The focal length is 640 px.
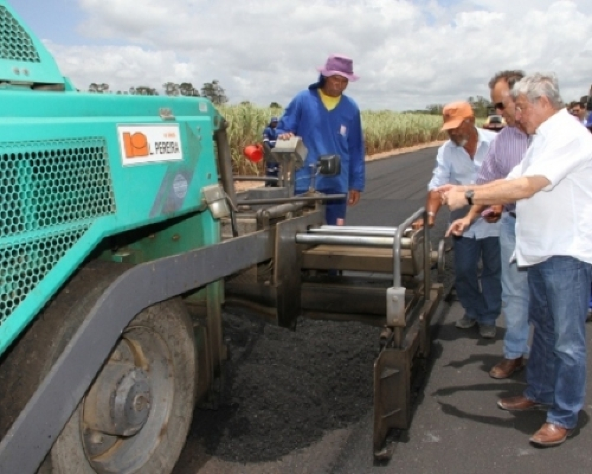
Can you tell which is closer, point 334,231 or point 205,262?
point 205,262

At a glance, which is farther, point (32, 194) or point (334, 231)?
point (334, 231)

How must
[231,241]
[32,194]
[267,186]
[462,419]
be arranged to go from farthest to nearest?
[267,186]
[462,419]
[231,241]
[32,194]

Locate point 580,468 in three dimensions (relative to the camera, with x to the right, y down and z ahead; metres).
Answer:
(1.38, 1.12, 3.10)

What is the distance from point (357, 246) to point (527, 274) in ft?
3.75

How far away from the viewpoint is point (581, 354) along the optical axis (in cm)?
331

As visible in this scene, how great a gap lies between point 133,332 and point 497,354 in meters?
2.99

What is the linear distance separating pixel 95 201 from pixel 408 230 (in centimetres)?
229

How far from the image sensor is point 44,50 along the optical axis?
87.8 inches

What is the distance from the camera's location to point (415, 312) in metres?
3.85

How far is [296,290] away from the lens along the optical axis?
12.6 ft

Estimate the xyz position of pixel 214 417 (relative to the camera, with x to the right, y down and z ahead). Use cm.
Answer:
(-44, 97, 343)

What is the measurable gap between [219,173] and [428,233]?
1.47 meters

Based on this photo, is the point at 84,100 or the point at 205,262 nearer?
the point at 84,100

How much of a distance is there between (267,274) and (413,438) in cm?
121

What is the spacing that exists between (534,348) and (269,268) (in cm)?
160

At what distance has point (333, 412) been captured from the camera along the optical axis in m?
3.53

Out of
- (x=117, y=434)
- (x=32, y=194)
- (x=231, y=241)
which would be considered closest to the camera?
(x=32, y=194)

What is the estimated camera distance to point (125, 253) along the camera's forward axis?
2.90 m

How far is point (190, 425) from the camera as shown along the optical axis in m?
3.11

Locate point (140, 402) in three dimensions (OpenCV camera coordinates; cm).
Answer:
(-60, 64, 247)

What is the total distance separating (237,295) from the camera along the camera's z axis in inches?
147

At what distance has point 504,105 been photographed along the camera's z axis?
164 inches
